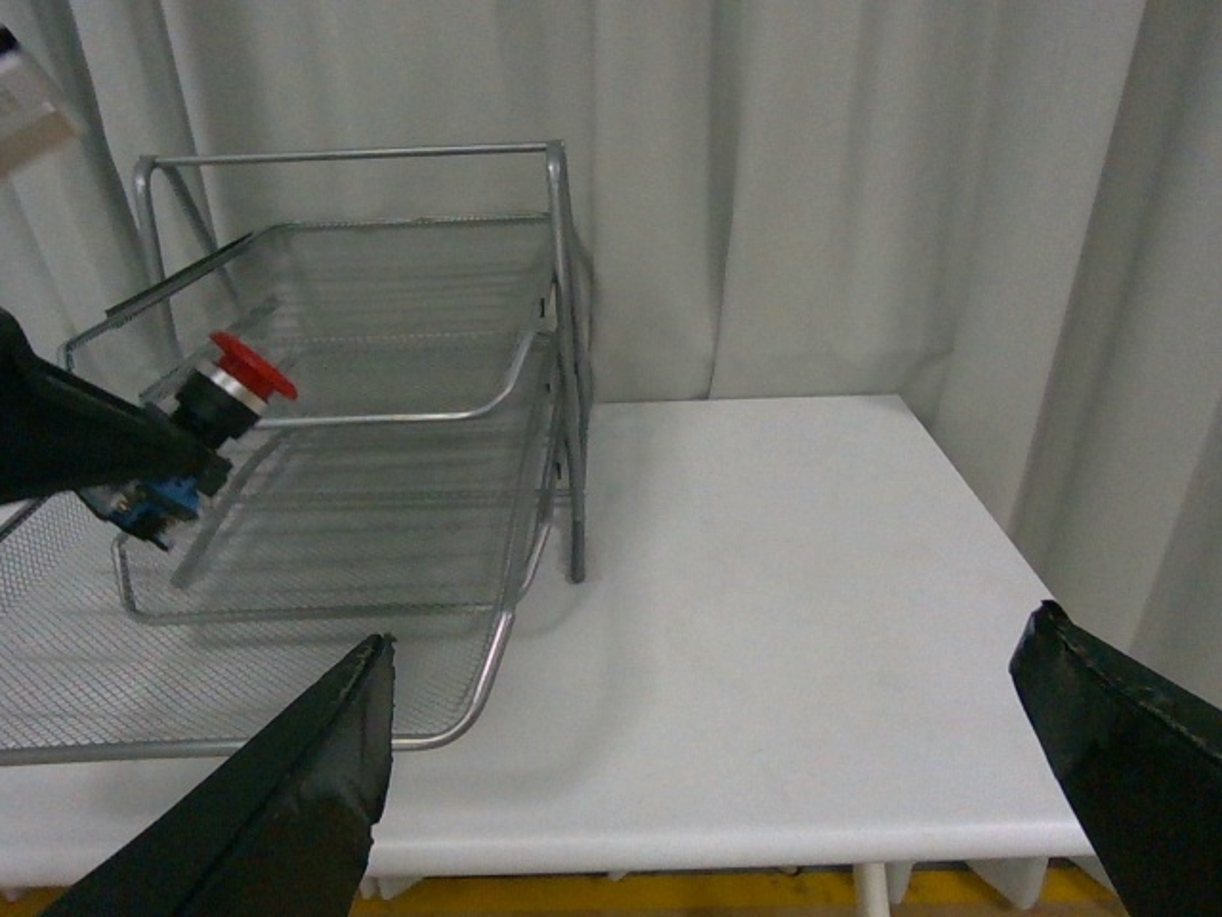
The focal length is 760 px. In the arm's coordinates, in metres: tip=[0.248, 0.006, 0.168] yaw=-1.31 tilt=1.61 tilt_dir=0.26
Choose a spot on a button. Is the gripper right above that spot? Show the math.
Button: at (230, 383)
Going straight down, the gripper lands: below the picture
Gap right in the picture ≈ -0.143 m
Gap up in the picture ≈ 0.170 m
Picture right, in the arm's axes = (cos(yaw), sin(yaw)) = (cos(-1.31), sin(-1.31)) = (0.258, -0.966)
Picture up, in the arm's axes = (-sin(yaw), cos(yaw)) = (0.966, 0.258)
Move = gap right × picture right + gap up × picture up = -0.143 × (0.258, -0.966) + 0.170 × (0.966, 0.258) = (0.127, 0.182) m
New position = tip + move = (0.248, 0.006) + (0.127, 0.182) = (0.375, 0.188) m
Length of the move = √(0.127² + 0.182²) = 0.222 m
Lined up (within 0.02 m)? 0.222 ≥ 0.02, so no
